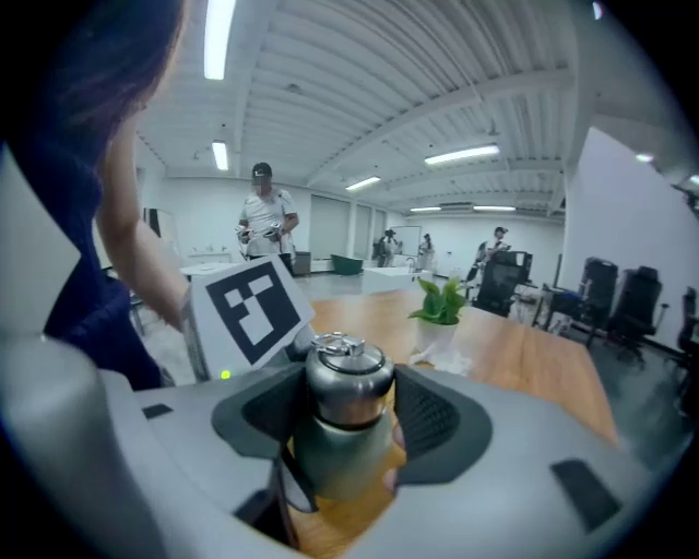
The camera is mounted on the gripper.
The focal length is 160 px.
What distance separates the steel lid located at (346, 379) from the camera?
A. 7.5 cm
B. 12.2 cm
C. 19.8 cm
A
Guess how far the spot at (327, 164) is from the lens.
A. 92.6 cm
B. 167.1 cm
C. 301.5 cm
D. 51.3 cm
C
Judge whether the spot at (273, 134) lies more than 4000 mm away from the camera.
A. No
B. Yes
A
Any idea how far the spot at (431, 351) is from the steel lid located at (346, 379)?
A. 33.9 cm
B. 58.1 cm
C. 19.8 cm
A
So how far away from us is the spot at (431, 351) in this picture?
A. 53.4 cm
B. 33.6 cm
B
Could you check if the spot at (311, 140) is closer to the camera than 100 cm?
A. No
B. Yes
A
